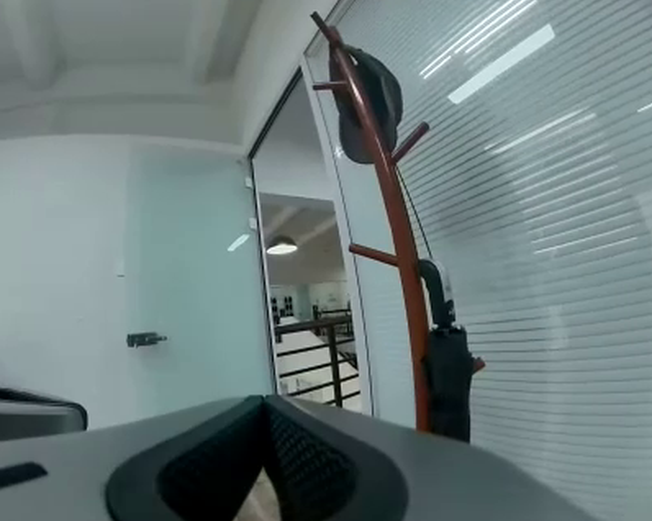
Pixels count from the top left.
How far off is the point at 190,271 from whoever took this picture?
That's 135.2 cm.

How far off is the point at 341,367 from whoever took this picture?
That's 227.3 cm.

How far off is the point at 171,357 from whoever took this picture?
That's 115.6 cm.

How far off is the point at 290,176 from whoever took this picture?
That's 219.1 cm.

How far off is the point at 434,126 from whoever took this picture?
That's 64.8 cm.

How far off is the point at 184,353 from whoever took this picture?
That's 120.7 cm.

